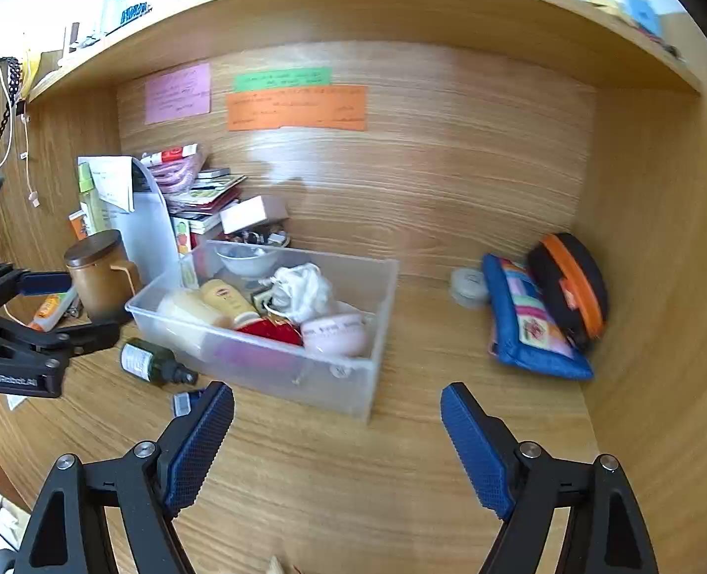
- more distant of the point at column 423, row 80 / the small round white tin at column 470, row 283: the small round white tin at column 470, row 283
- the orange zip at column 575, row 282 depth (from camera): 26 centimeters
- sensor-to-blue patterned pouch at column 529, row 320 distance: 29 centimeters
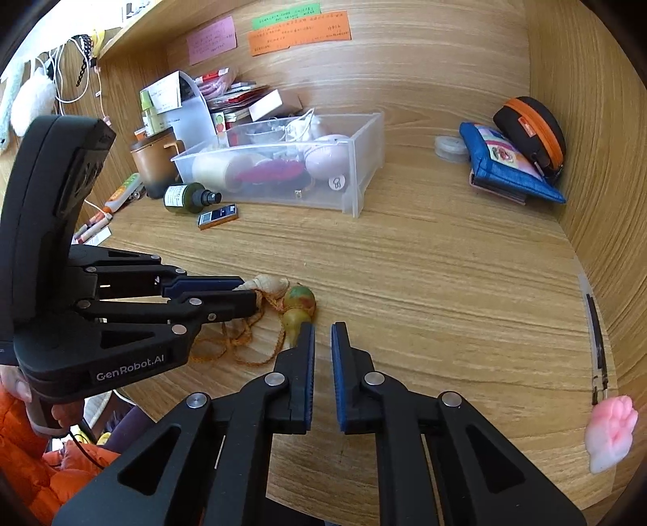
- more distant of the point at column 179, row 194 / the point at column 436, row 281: the point at column 179, row 194
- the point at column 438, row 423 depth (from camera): 6 centimeters
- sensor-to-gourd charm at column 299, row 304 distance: 15 centimeters
